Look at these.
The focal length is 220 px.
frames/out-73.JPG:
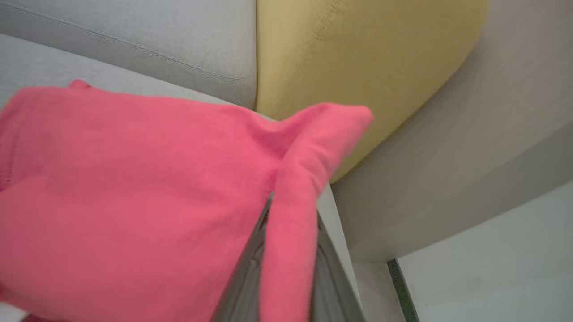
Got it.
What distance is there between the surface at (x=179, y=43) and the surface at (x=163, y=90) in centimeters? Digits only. 16.2
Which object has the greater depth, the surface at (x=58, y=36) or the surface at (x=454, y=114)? surface at (x=454, y=114)
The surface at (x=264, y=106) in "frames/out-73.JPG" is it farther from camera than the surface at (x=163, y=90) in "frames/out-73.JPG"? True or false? true
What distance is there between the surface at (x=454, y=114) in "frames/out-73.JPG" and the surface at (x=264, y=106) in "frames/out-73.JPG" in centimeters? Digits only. 37.7
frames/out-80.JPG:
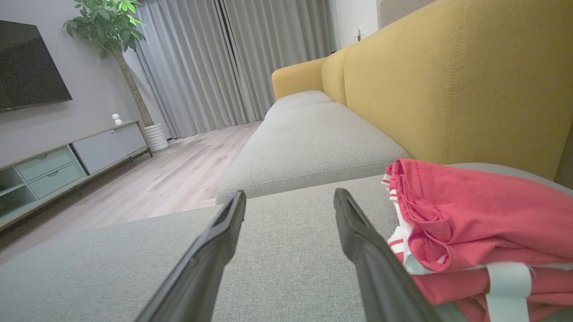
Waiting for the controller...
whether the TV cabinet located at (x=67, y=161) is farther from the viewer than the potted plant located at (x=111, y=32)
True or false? false
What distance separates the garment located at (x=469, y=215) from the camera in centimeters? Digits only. 17.3
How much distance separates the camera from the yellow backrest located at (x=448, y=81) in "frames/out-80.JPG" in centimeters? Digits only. 44.1
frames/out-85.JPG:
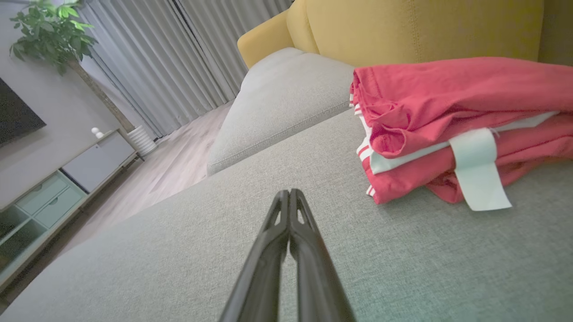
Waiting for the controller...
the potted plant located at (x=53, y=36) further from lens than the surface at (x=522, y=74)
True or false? true
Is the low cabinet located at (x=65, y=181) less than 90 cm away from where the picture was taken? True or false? false
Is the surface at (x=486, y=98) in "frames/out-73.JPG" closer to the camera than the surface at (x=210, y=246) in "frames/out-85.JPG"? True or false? false
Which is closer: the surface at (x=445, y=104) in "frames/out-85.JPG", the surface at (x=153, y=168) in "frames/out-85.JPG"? surface at (x=445, y=104) in "frames/out-85.JPG"
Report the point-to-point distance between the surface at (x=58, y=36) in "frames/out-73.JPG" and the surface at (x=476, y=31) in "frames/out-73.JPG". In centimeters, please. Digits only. 66.7
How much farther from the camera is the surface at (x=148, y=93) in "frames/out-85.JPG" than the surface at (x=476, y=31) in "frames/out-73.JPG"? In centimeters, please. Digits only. 302.1
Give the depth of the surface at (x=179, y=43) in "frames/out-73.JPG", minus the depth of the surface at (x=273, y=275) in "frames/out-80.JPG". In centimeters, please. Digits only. 15.6
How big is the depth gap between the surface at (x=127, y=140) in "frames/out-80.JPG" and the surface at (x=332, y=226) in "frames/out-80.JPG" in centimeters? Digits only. 217.7
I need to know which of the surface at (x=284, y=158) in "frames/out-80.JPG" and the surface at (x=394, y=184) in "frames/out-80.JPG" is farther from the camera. surface at (x=284, y=158) in "frames/out-80.JPG"
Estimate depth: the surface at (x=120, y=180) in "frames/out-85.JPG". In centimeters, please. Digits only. 255.5
